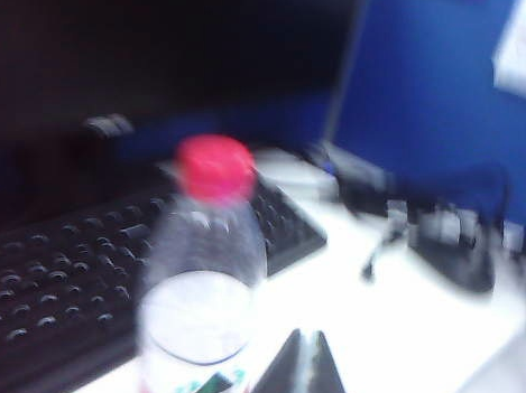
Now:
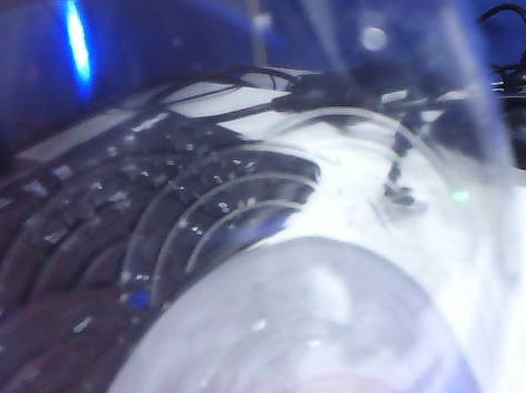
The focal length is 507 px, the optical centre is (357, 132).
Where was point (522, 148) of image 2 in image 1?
[451, 266]
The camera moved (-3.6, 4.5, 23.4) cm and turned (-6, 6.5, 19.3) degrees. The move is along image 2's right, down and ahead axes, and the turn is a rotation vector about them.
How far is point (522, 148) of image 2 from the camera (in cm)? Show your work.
In image 1: (451, 266)
Lens distortion: small
Corrected for the turn = (451, 266) rotated by (6, -6.5, -19.3) degrees = (421, 182)
Disparity in x = 421 − 522 = -101 px
Pixels from centre = 421 − 357 = 64 px
Depth = (focal length × move right − pixels from centre × move ahead) / disparity = (507 × (-3.6) − 64 × 23.4) / (-101) = (-1825.2 − 1497.6) / (-101) = -3322.8 / (-101) = 32.9 cm
